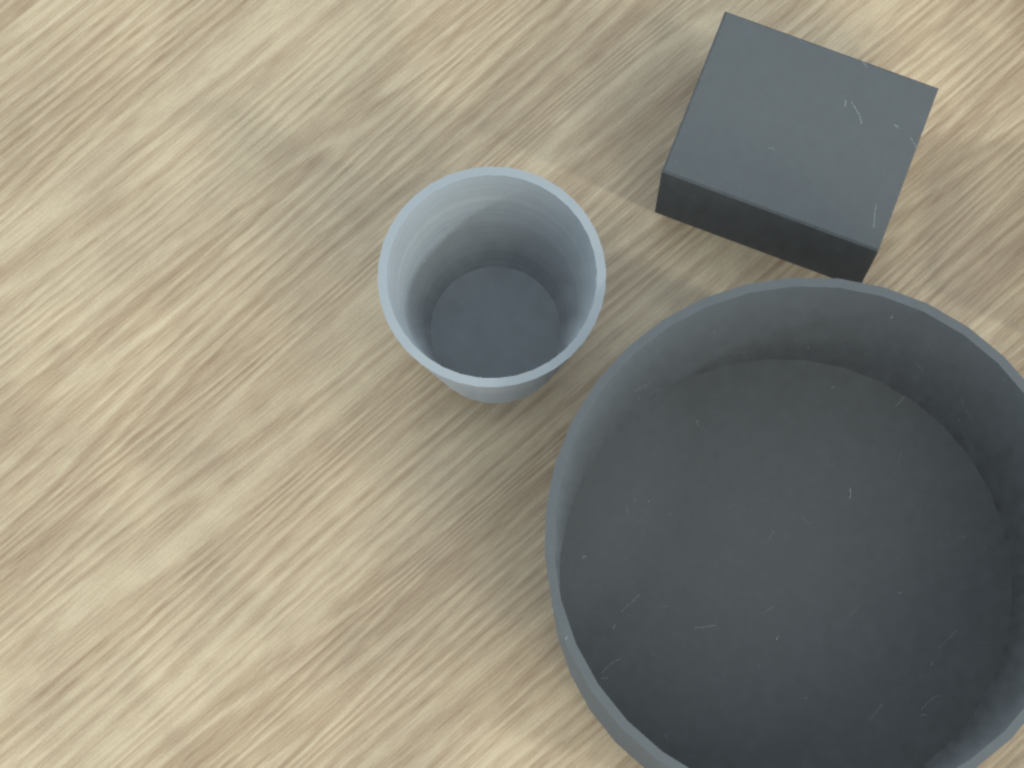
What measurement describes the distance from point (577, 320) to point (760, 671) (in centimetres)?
13.8

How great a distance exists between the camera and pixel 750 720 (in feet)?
2.649

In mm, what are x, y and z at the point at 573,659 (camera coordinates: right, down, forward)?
(19, 86, 723)

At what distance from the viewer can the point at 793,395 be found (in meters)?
0.832

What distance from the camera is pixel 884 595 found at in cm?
81.6

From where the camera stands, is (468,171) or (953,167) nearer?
(468,171)

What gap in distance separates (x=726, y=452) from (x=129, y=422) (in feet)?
0.702

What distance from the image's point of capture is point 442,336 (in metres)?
0.839

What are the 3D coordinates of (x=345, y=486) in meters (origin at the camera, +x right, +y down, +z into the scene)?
(-0.059, 0.037, 0.831)

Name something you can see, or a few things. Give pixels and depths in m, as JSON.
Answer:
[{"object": "box", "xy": [793, 149], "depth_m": 0.805}]

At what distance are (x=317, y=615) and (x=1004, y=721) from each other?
0.242 m

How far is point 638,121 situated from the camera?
0.860 meters

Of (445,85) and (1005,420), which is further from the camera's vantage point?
(445,85)

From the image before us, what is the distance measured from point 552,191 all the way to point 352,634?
0.173 m

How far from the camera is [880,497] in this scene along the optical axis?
0.824 meters

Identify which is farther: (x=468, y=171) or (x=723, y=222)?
(x=723, y=222)

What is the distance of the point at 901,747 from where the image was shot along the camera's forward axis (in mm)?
805

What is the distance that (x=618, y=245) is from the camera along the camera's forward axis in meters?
0.850
